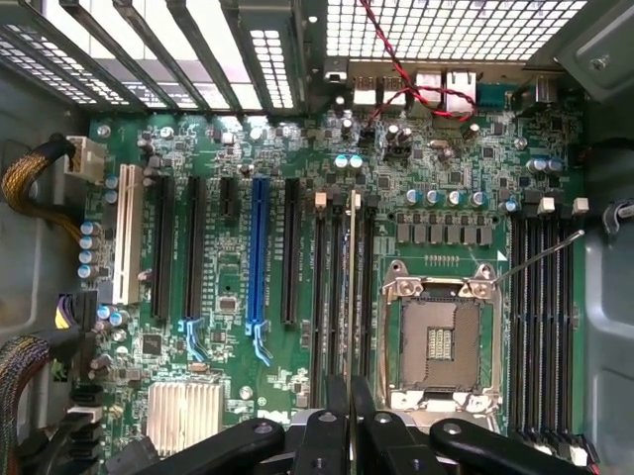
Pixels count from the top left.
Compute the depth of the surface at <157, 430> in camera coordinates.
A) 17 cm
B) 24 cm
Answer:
B
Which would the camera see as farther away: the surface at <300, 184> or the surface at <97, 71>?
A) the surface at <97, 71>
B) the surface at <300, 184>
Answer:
B
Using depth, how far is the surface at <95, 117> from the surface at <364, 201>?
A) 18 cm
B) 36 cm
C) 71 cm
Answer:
A
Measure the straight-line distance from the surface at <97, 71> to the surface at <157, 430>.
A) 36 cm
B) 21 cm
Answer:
B
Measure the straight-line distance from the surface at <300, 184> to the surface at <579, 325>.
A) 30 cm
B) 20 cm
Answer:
B
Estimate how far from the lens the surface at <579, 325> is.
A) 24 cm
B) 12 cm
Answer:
A
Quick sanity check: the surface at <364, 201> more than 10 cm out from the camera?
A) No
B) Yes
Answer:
B
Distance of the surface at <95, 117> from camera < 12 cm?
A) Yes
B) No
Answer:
B
